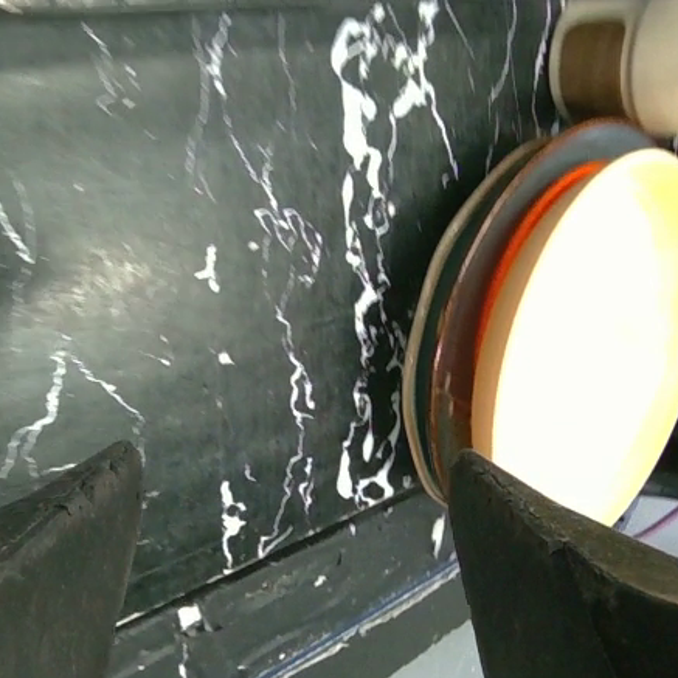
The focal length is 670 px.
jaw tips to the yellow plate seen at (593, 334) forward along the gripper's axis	0.16 metres
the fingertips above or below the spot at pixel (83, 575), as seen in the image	above
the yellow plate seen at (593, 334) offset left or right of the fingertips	0.15 metres right
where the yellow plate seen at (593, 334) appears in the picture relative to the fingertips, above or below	above
